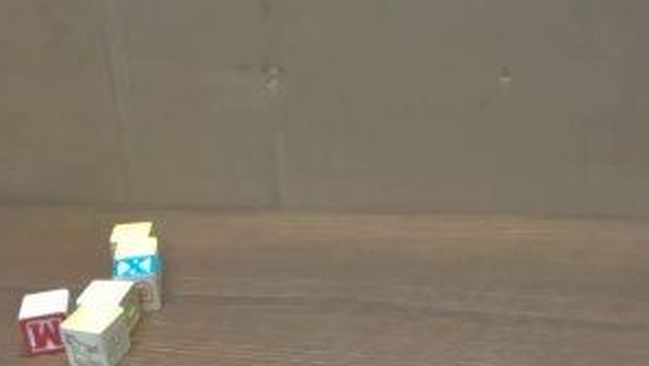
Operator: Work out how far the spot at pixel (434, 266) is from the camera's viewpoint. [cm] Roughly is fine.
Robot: 54 cm
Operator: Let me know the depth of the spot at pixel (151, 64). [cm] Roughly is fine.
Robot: 63 cm
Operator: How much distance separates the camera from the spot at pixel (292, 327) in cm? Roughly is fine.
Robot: 47 cm
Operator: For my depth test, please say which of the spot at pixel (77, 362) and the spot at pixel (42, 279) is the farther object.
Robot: The spot at pixel (42, 279)
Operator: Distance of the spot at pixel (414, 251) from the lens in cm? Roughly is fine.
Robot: 57 cm
